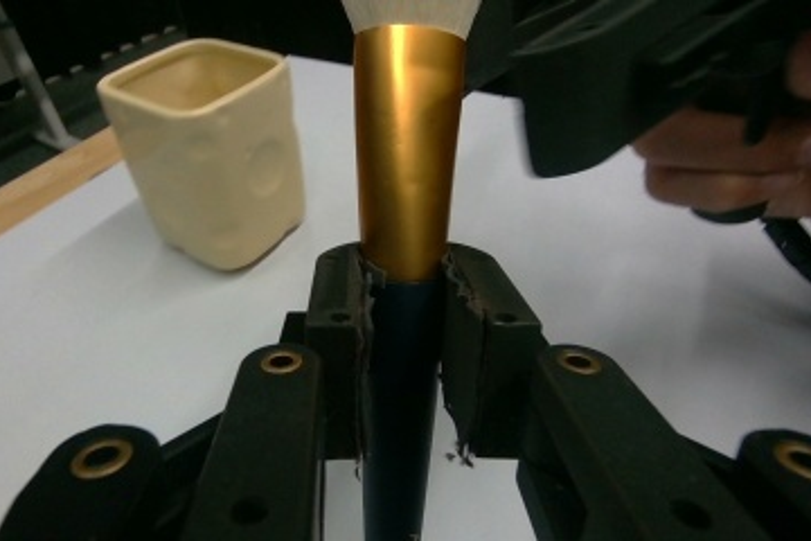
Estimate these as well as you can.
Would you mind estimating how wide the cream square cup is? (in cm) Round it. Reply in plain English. The span of the cream square cup from edge to edge is 10 centimeters.
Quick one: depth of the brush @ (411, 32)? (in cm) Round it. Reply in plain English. From where the picture was taken, the brush @ (411, 32) is about 8 centimeters away.
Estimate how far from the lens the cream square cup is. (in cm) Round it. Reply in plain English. The cream square cup has a depth from the camera of 24 centimeters.
